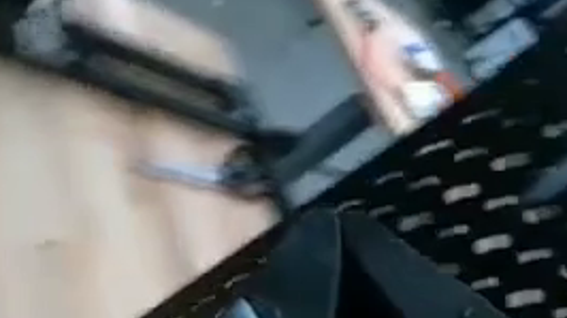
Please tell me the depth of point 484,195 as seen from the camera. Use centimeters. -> 30.1
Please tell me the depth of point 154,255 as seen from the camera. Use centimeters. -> 58.4
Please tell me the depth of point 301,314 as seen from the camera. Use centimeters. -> 7.0
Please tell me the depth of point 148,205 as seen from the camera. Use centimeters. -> 61.6
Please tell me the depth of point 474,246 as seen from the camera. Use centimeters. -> 30.1
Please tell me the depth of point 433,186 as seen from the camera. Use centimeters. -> 31.7
